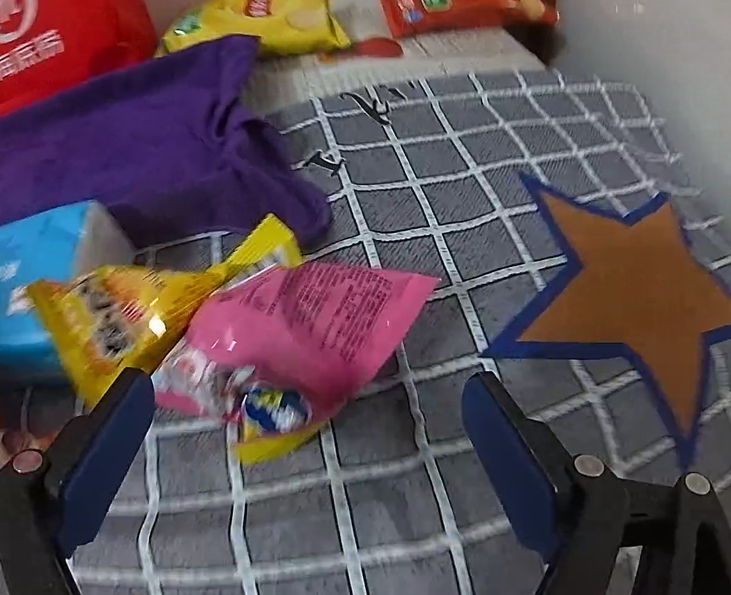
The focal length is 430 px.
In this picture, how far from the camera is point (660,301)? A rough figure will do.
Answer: 20 cm
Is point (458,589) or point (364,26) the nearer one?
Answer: point (458,589)
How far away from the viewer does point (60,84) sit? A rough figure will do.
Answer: 31 cm
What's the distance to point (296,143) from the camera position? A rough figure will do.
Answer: 28 cm
